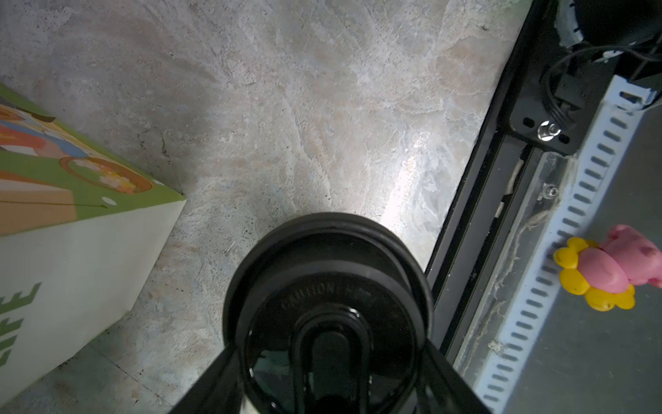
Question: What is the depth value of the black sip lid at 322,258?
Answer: About 76 millimetres

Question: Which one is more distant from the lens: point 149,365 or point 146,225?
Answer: Point 149,365

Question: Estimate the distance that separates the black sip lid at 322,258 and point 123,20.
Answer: About 234 millimetres

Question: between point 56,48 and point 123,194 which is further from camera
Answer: Point 56,48

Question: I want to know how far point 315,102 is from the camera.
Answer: About 189 millimetres

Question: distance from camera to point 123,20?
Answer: About 174 millimetres

